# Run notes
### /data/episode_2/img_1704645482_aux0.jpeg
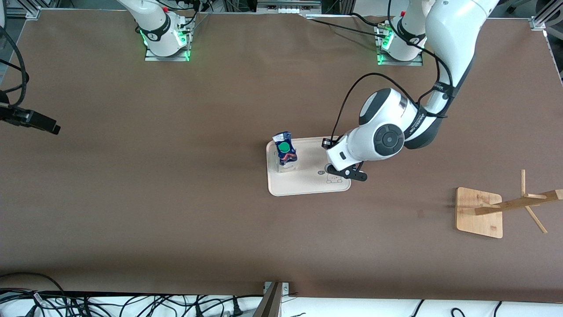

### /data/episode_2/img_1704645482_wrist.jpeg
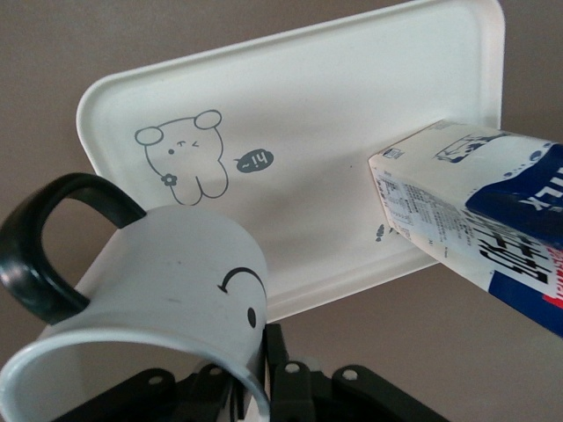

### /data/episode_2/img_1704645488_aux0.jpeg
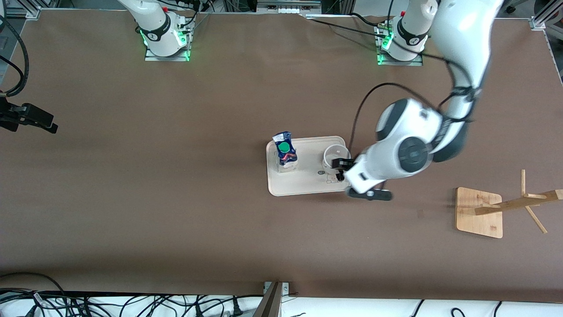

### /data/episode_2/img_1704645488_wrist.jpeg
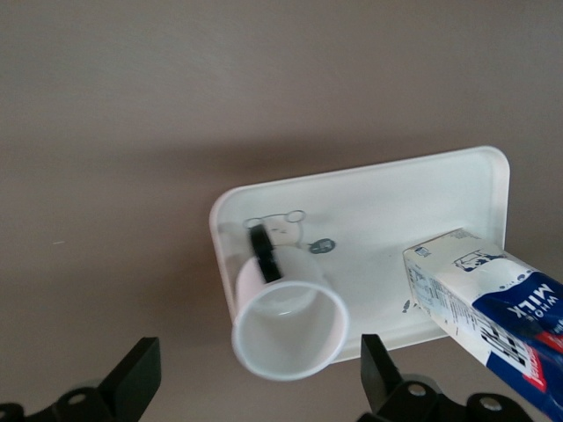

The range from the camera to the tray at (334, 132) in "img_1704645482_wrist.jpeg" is 10 in.
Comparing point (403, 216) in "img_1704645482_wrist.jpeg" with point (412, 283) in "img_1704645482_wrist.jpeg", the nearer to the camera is point (403, 216) in "img_1704645482_wrist.jpeg".
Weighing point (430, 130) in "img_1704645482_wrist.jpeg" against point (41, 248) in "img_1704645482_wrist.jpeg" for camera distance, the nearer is point (41, 248) in "img_1704645482_wrist.jpeg".
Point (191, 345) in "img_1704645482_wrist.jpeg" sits 4 in from the camera.
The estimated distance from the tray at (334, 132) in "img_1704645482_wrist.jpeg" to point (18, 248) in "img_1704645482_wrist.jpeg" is 8 in.
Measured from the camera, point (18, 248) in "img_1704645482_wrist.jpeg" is 4 in away.
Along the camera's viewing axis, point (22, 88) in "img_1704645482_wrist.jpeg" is 8 in out.
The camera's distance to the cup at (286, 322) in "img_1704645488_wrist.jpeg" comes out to 14 in.
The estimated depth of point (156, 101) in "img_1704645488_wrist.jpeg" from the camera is 11 in.
